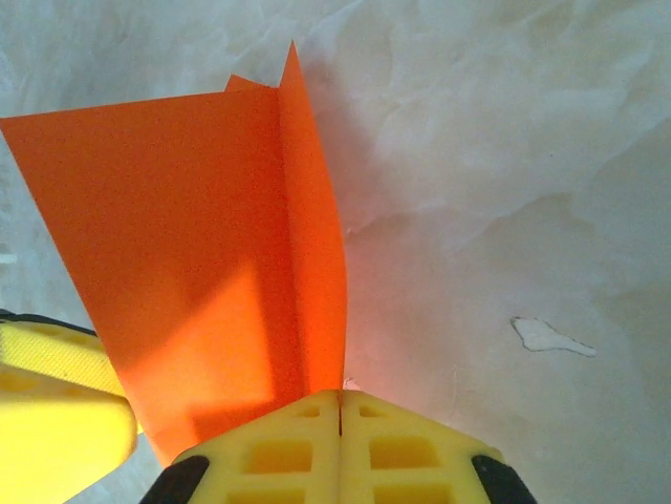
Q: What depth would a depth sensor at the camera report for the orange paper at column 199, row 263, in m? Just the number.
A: 0.107
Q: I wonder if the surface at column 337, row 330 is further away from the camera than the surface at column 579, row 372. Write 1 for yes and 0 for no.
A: 1
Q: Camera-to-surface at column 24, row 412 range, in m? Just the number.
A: 0.089
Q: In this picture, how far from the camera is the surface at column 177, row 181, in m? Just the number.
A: 0.102
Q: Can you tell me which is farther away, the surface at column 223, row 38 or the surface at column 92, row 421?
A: surface at column 223, row 38
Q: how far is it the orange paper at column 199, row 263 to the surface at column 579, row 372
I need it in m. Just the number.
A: 0.092
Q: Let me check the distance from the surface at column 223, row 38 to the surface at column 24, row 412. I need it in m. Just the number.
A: 0.135
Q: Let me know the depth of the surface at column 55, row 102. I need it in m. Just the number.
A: 0.250
